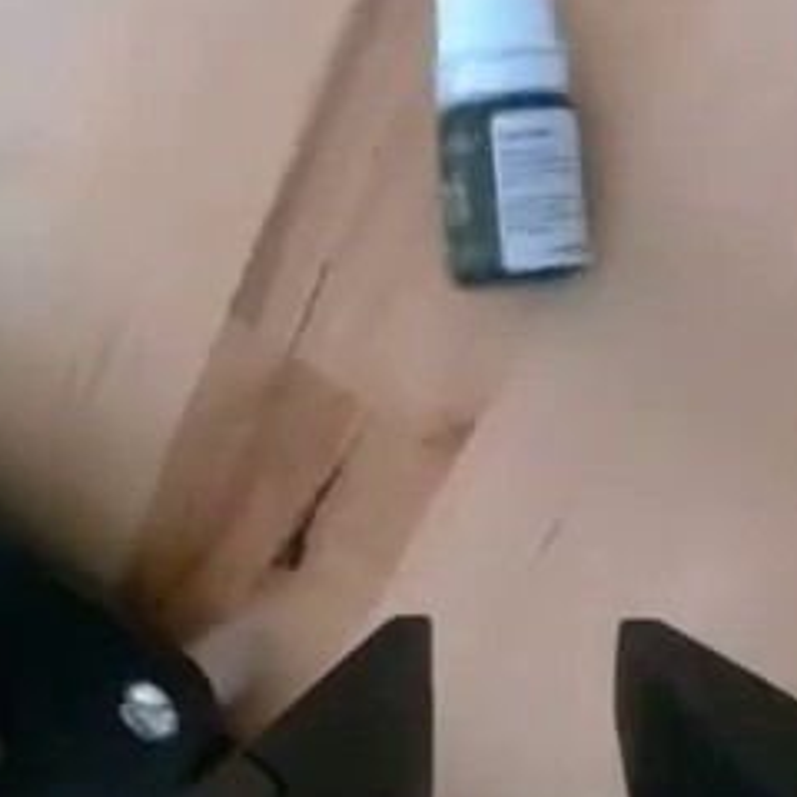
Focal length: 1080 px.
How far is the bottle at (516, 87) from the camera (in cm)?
14.5
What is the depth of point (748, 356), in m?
0.151
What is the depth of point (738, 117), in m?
0.143
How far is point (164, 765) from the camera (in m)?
0.188
